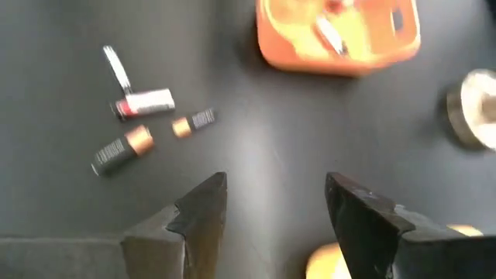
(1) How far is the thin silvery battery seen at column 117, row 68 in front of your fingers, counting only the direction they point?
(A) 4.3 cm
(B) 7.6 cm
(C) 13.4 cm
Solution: C
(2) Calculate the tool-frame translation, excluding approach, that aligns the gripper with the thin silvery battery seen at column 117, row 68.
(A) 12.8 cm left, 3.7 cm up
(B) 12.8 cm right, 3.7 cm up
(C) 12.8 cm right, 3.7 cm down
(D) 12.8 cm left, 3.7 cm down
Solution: A
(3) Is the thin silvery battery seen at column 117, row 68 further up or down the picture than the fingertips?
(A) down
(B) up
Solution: B
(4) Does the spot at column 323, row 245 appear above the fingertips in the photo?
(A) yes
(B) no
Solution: B
